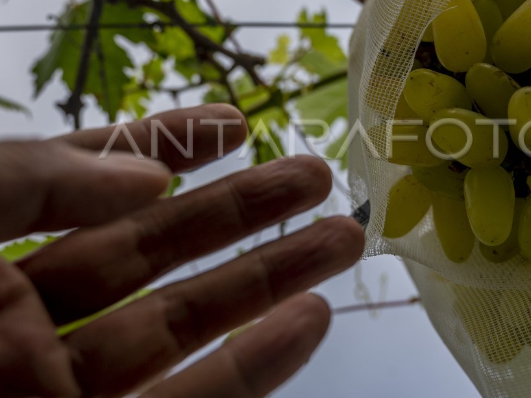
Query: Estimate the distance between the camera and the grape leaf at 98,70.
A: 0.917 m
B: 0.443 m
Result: B
